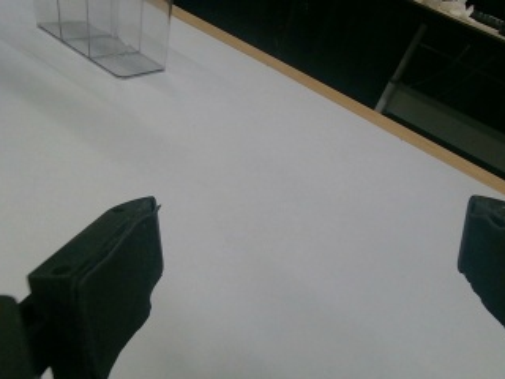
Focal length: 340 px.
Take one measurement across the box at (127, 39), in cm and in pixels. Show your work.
Actual span ≈ 10.8 cm
Opposite edges: (57, 39), (168, 39)
Apparent span = 168 - 57 = 111 px
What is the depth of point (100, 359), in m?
0.064
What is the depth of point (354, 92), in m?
1.700
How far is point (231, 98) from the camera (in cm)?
35.6
